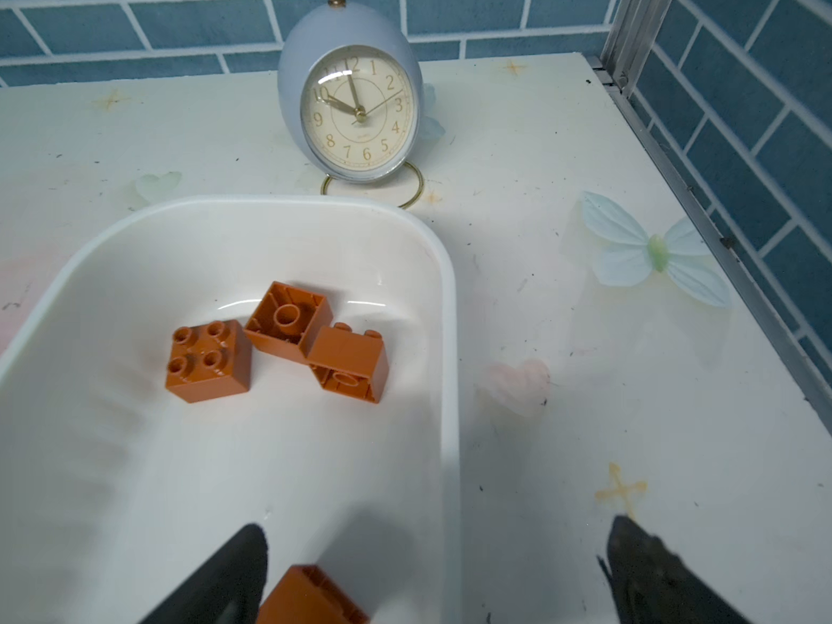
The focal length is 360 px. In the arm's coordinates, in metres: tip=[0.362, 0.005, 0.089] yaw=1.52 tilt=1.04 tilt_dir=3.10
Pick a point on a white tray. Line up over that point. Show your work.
White tray: pixel (89, 483)
Where the gripper would land: (427, 553)
Error right in the image ≈ -0.146 m
Error up in the image ≈ 0.026 m
Image right, in the arm's axes = (cos(yaw), sin(yaw)) = (cos(1.52), sin(1.52)) = (0.051, 0.999)
Image up, in the arm's axes = (-sin(yaw), cos(yaw)) = (-0.999, 0.051)
Move = error right * image right + error up * image up = -0.146 * (0.051, 0.999) + 0.026 * (-0.999, 0.051) = (-0.033, -0.145) m
Goal = tip + move = (0.362, 0.005) + (-0.033, -0.145) = (0.329, -0.140) m
Length of the move = sqrt((-0.033)^2 + (-0.145)^2) = 0.149 m
Already lined up (within 0.02 m)? 0.149 >= 0.02, so no
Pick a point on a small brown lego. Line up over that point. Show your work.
Small brown lego: pixel (349, 363)
Where the gripper would land: (427, 553)
Error right in the image ≈ -0.036 m
Error up in the image ≈ 0.069 m
Image right, in the arm's axes = (cos(yaw), sin(yaw)) = (cos(1.52), sin(1.52)) = (0.051, 0.999)
Image up, in the arm's axes = (-sin(yaw), cos(yaw)) = (-0.999, 0.051)
Move = error right * image right + error up * image up = -0.036 * (0.051, 0.999) + 0.069 * (-0.999, 0.051) = (-0.071, -0.032) m
Goal = tip + move = (0.362, 0.005) + (-0.071, -0.032) = (0.291, -0.027) m
Length of the move = sqrt((-0.071)^2 + (-0.032)^2) = 0.078 m
Already lined up (within 0.02 m)? 0.078 >= 0.02, so no
